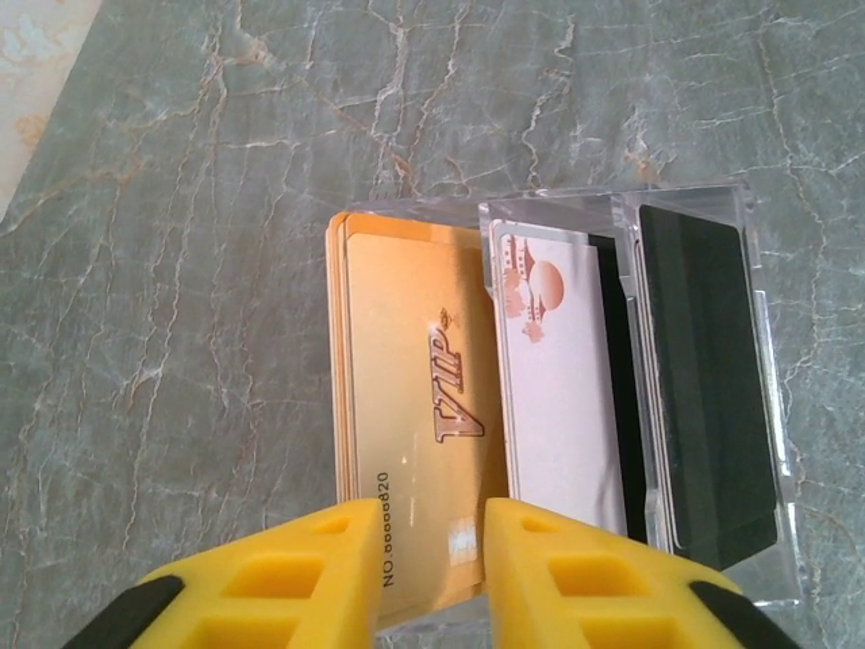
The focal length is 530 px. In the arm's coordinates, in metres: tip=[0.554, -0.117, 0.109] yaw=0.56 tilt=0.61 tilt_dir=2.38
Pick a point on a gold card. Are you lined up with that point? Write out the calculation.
Gold card: at (406, 407)
Spot straight below the gripper: (458, 492)
Offset right in the picture ≈ -0.011 m
Offset up in the picture ≈ 0.020 m
Picture right, in the arm's axes = (cos(yaw), sin(yaw)) = (cos(0.56), sin(0.56)) = (0.847, 0.531)
Picture up, in the arm's axes = (-sin(yaw), cos(yaw)) = (-0.531, 0.847)
Move = offset right × picture right + offset up × picture up = -0.011 × (0.847, 0.531) + 0.020 × (-0.531, 0.847) = (-0.020, 0.011) m
Target = tip + move = (0.554, -0.117) + (-0.020, 0.011) = (0.534, -0.106) m
Length of the move = √((-0.020)² + 0.011²) = 0.023 m
Lined up (within 0.02 m)? 0.023 ≥ 0.02, so no
